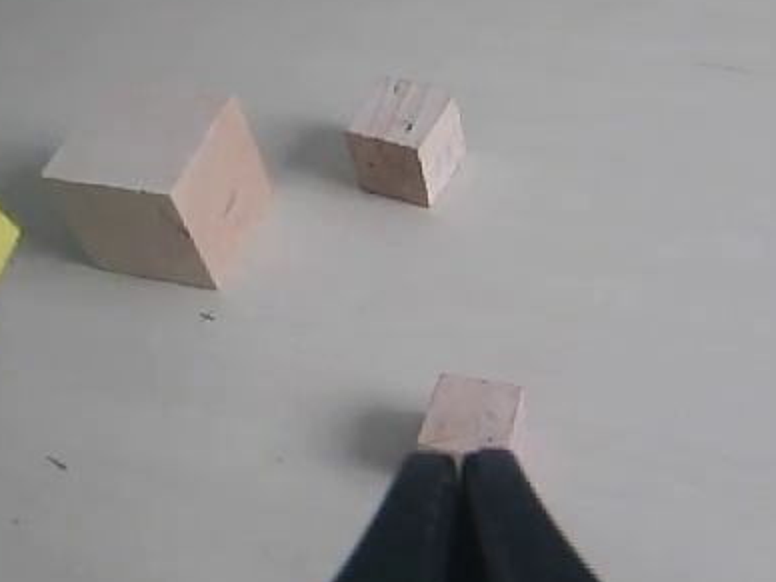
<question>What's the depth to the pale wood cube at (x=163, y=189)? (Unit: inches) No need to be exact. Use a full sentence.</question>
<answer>The camera sees the pale wood cube at (x=163, y=189) at a depth of 20in.</answer>
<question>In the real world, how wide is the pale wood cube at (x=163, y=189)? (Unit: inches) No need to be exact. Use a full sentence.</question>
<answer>The width of the pale wood cube at (x=163, y=189) is 4in.</answer>
